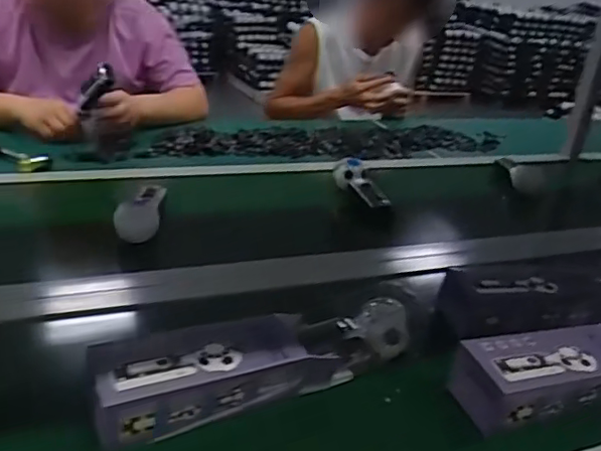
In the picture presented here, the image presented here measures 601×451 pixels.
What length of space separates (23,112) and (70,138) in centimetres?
9.5

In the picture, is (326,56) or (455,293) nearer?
(455,293)

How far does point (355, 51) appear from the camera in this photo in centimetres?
155.6

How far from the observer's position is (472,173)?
1313 millimetres

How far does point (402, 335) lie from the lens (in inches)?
25.26

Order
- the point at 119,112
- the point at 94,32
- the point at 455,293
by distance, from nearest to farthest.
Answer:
the point at 455,293 < the point at 119,112 < the point at 94,32

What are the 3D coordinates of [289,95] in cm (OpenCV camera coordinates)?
(-3.0, -35.7, 163.6)

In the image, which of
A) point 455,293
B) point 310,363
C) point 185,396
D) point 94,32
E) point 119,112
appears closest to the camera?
point 185,396

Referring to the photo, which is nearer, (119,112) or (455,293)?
(455,293)

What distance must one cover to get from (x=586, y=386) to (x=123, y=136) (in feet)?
3.096

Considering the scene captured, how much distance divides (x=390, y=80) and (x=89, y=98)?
81.4 cm

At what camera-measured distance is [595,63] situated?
132.3cm

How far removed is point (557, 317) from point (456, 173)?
69.6 centimetres

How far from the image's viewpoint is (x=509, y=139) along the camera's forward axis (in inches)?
57.72

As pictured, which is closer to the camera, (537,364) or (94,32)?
(537,364)

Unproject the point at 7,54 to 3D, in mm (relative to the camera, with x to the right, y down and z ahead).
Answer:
(-612, -356, 1256)

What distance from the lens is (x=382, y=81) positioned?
158.6cm

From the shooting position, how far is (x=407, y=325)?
648 mm

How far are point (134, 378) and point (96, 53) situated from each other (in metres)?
1.008

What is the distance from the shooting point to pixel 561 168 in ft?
4.144

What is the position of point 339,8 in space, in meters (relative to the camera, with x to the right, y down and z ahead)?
(0.123, -0.678, 1.872)

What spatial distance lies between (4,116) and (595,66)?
1.242 metres

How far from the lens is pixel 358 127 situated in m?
1.474
